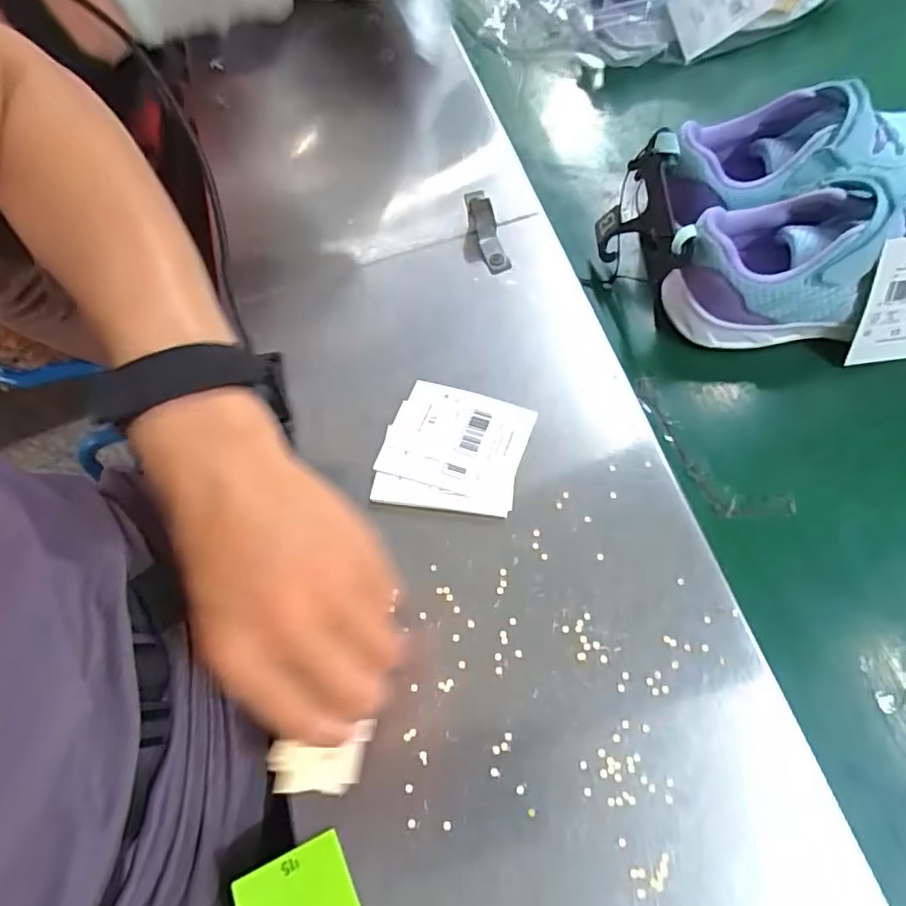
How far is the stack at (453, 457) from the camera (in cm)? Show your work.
Opposite edges: (385, 432), (518, 469)
Physical size: about 8.1 cm
Size in the image = sqrt((518 - 385)^2 + (469 - 432)^2) = 138 px
Focal length: about 610 px
Distance = focal length * physical size / size in the image = 610 * 8.1 / 138 = 35.8 cm
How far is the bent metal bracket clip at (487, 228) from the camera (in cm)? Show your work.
Opposite edges: (471, 192), (498, 274)
Physical size: about 6.0 cm
Size in the image = sqrt((498 - 471)^2 + (274 - 192)^2) = 86 px
Distance = focal length * physical size / size in the image = 610 * 6.0 / 86 = 42.6 cm
